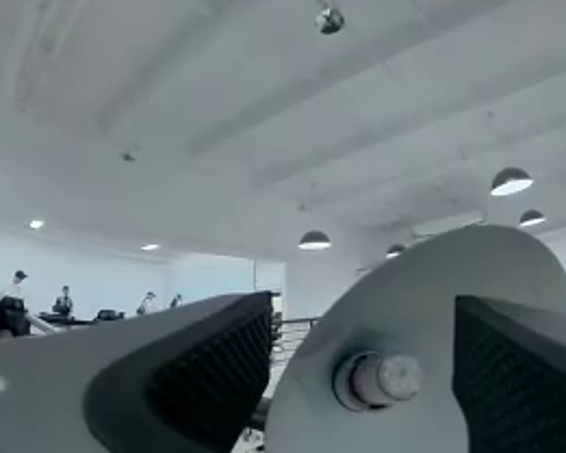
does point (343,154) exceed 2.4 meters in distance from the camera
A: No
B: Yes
B
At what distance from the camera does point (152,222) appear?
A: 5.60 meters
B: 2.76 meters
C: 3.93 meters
A
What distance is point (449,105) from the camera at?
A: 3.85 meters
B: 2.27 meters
A
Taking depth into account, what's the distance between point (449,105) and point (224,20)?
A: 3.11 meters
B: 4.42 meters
A
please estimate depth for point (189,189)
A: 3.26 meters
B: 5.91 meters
B
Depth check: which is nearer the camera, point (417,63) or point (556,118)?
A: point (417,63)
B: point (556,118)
A
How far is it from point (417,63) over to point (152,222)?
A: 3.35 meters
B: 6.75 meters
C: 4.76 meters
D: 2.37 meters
C
